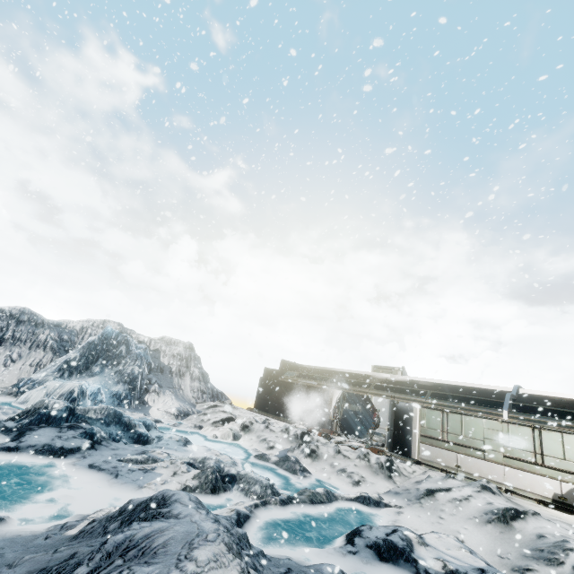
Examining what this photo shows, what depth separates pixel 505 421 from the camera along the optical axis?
12930 mm

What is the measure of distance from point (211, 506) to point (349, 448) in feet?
33.7

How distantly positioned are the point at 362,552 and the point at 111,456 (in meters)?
8.09

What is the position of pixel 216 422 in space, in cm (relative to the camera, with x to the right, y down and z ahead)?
(-442, 854, 1803)

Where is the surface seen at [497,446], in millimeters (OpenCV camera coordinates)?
(9395, 7111, 12820)

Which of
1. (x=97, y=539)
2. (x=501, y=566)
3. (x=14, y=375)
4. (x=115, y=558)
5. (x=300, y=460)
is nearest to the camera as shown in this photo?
(x=115, y=558)

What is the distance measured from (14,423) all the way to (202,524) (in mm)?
11184

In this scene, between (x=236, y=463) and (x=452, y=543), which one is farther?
(x=236, y=463)

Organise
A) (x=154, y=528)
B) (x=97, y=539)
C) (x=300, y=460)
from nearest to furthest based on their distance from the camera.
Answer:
(x=154, y=528) → (x=97, y=539) → (x=300, y=460)

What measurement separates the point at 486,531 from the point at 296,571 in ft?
23.7

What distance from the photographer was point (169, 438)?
42.2 feet

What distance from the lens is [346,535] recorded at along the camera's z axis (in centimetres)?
743

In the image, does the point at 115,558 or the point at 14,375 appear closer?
the point at 115,558

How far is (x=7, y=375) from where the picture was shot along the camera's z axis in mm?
18094

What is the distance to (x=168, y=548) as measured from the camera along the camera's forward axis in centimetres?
322

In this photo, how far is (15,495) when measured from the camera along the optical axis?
6.76m

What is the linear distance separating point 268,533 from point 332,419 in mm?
12148

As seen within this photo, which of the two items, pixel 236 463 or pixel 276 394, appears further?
pixel 276 394

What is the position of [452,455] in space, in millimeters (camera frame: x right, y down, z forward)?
(7995, 8125, 13867)

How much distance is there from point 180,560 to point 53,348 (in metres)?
24.4

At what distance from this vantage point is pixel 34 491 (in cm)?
704

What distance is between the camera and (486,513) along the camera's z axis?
30.7ft

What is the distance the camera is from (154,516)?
13.0ft
